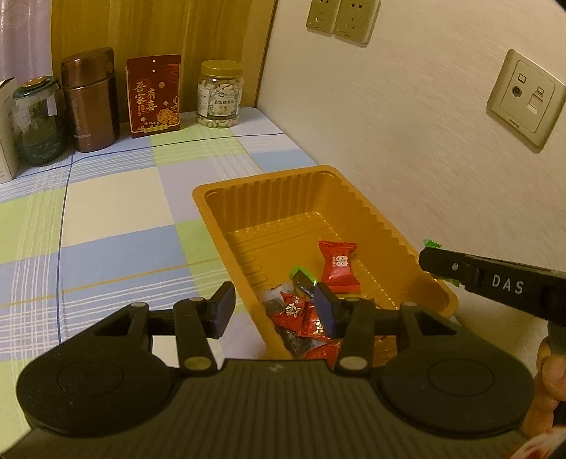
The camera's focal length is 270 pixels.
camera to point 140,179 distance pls ~37.8 centimetres.
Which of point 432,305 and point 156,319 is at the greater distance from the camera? Point 432,305.
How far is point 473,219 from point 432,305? ~12.0 centimetres.
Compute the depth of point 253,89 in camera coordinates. ~61.3 centimetres.
